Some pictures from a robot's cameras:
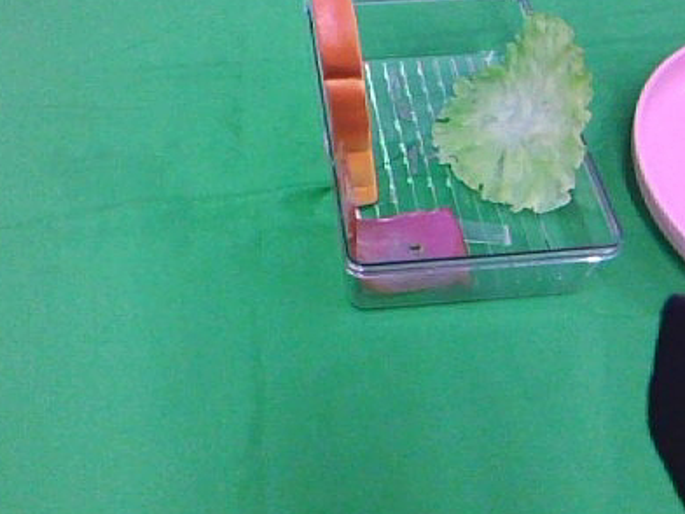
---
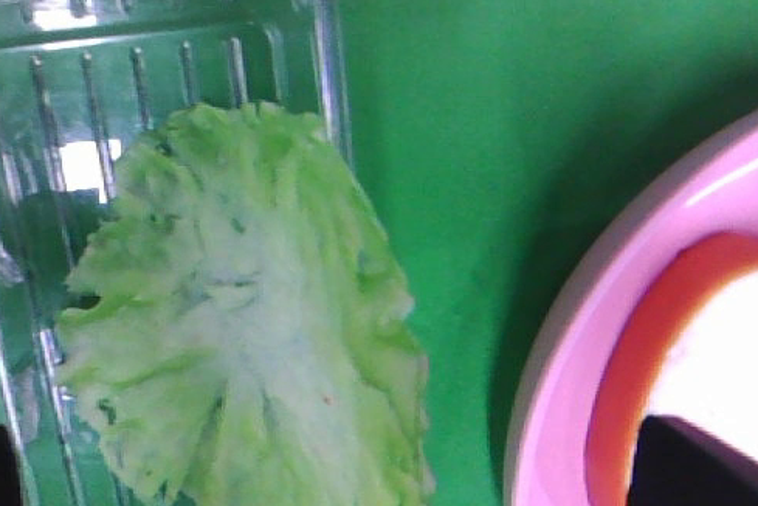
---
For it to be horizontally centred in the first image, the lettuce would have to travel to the left.
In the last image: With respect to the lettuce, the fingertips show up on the right side of the frame.
